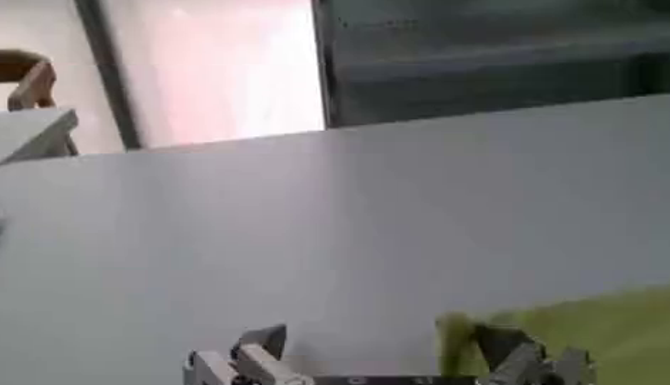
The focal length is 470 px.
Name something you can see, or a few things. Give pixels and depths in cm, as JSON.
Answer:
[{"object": "green cloth", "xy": [637, 350], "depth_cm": 19.9}]

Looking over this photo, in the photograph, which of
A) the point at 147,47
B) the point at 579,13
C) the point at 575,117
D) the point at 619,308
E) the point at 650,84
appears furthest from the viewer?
the point at 147,47

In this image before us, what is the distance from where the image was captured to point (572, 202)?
1.047 ft

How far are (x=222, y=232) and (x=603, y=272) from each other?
0.241 metres

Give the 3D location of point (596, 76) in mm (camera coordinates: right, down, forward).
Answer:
(771, -343, 1362)

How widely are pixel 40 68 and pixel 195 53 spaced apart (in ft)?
1.461

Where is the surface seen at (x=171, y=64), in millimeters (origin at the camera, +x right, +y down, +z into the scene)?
(-522, -408, 1547)

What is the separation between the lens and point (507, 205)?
1.064 ft

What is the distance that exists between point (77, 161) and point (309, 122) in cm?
117.0

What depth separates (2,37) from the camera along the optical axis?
152.9cm

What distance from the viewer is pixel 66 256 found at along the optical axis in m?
0.323

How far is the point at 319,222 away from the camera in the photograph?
1.079ft

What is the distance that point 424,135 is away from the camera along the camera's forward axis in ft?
1.475

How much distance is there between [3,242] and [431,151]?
0.343 m

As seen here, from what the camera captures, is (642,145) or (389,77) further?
(389,77)

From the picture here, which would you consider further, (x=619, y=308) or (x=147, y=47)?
(x=147, y=47)

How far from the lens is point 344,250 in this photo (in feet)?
0.971

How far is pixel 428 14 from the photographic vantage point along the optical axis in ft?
4.254
